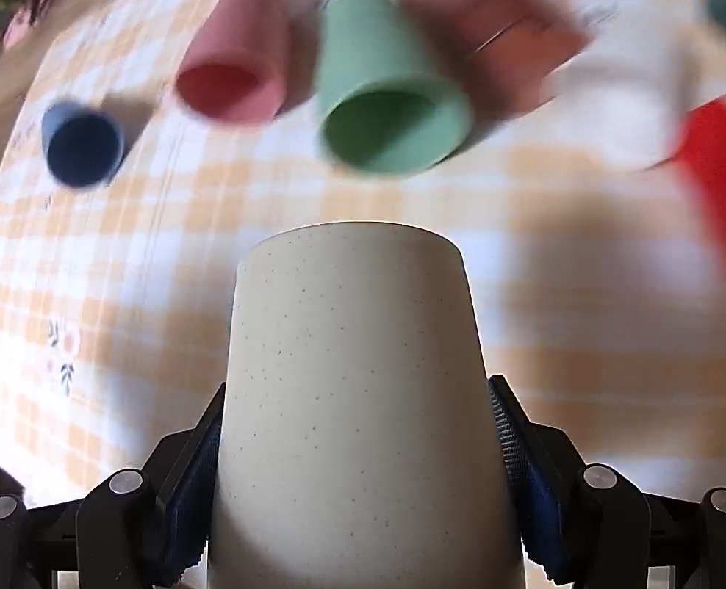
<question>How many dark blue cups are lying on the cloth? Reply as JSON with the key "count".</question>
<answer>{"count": 1}</answer>
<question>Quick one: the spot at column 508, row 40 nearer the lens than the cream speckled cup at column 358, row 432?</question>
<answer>No.</answer>
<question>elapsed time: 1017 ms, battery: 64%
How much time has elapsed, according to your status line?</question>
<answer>The elapsed time is 1017 ms.</answer>
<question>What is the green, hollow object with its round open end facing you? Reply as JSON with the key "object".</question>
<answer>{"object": "cup"}</answer>
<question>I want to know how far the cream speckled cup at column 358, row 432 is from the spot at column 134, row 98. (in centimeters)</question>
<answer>41.3</answer>
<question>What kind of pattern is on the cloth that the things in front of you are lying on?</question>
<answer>Orange and white checks</answer>
